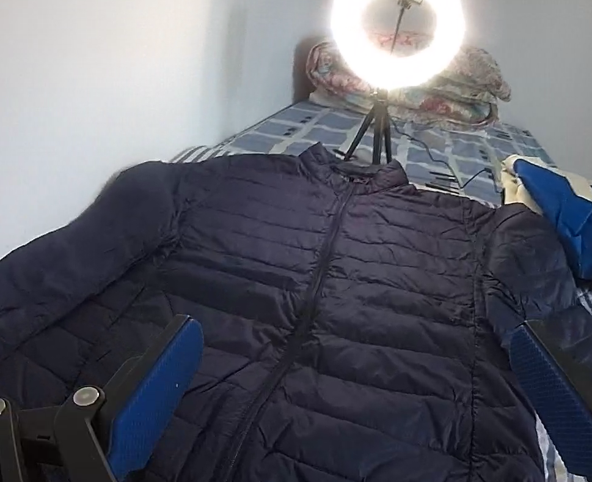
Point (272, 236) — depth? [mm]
531mm
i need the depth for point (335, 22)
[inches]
23in
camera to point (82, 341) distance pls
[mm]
350mm
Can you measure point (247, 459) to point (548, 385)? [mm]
240mm
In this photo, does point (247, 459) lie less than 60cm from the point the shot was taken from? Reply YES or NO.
YES
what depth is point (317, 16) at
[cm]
113cm
